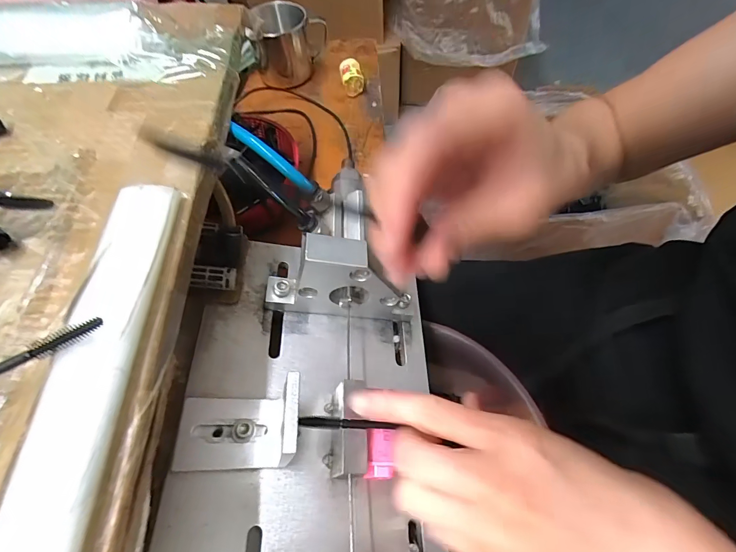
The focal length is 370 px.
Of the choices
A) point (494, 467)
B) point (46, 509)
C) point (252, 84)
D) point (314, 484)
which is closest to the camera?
point (46, 509)

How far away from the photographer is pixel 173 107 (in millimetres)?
221

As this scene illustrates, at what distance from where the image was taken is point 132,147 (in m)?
0.204

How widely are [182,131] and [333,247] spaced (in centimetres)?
10.8

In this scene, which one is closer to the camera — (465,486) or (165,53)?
(465,486)

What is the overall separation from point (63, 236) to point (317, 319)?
0.149m

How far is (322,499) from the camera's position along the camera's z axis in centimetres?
20.8

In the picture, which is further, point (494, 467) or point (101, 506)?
point (494, 467)

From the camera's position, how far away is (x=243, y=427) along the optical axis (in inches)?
8.05

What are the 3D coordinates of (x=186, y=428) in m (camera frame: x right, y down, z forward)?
(-0.100, 0.084, 0.203)

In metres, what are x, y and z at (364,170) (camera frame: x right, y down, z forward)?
(-0.003, -0.112, 0.391)

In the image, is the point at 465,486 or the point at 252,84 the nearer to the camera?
the point at 465,486

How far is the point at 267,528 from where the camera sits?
19.4 centimetres

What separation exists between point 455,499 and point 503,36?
152.0 centimetres

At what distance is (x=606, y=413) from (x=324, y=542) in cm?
29.2

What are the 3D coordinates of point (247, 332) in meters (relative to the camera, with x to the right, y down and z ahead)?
(-0.081, 0.038, 0.246)

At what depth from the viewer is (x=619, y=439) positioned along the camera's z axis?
319 mm

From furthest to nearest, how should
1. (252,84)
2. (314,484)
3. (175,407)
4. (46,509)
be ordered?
(252,84), (175,407), (314,484), (46,509)

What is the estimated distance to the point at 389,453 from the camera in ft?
0.686

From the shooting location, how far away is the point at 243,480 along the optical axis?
0.202 metres

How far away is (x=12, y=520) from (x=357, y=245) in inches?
6.96

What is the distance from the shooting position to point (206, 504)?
0.631 ft

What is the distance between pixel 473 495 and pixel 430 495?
1.8 cm
